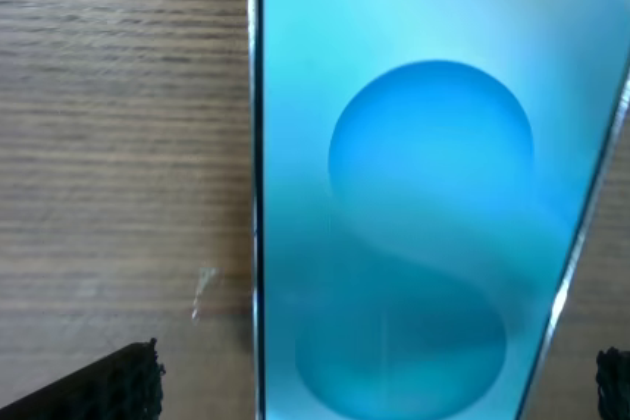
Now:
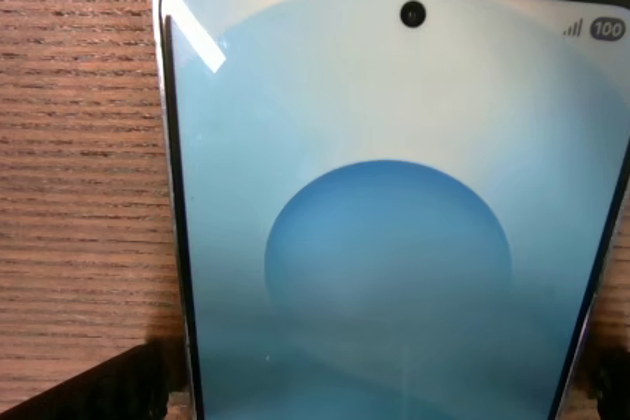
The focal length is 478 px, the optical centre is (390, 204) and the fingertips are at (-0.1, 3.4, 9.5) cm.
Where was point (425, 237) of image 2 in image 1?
[467, 128]
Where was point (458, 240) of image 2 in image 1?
[493, 132]
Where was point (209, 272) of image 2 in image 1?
[280, 161]
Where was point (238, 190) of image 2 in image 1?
[313, 85]
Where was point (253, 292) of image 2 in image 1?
[319, 178]
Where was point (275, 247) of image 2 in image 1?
[338, 138]
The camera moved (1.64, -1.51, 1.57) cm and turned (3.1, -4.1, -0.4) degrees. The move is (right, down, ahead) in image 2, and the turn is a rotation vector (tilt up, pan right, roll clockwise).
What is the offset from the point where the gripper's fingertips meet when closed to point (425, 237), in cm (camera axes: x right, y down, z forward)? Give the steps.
In image 1: (467, 128)
Lens distortion: small
Corrected for the turn = (467, 128) rotated by (-3.1, 4.1, 0.4) degrees = (502, 154)
Parallax in y = 154 − 237 = -83 px
Pixels from centre = 154 − 204 = -50 px
Depth = (focal length × move down − pixels from centre × move ahead) / parallax = (478 × (-1.51) − (-50) × 1.57) / (-83) = (-721.78 − (-78.5)) / (-83) = -643.28 / (-83) = 7.8 cm
Right of the camera = (x − centre x) × depth / focal length = (425 − 390) × 7.8 / 478 = 0.6 cm
Down from the camera = (y − centre y) × depth / focal length = (237 − 204) × 7.8 / 478 = 0.5 cm
From the fingertips = (right, down, depth) − fingertips = (0.6, 0.5, 7.8) − (-0.1, 3.4, 9.5) = (0.7, -2.9, -1.7) cm
Is that point where the fingertips would close? no
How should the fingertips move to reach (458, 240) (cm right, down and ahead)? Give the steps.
In image 1: (493, 132)
Lens distortion: small
Corrected for the turn = (493, 132) rotated by (-3.1, 4.1, 0.4) degrees = (529, 158)
Parallax in y = 158 − 240 = -82 px
Pixels from centre = 158 − 204 = -46 px
Depth = (focal length × move down − pixels from centre × move ahead) / parallax = (478 × (-1.51) − (-46) × 1.57) / (-82) = (-721.78 − (-72.22)) / (-82) = -649.56 / (-82) = 7.9 cm
Right of the camera = (x − centre x) × depth / focal length = (458 − 390) × 7.9 / 478 = 1.1 cm
Down from the camera = (y − centre y) × depth / focal length = (240 − 204) × 7.9 / 478 = 0.6 cm
From the fingertips = (right, down, depth) − fingertips = (1.1, 0.6, 7.9) − (-0.1, 3.4, 9.5) = (1.2, -2.8, -1.6) cm
Is that point where the fingertips would close? no
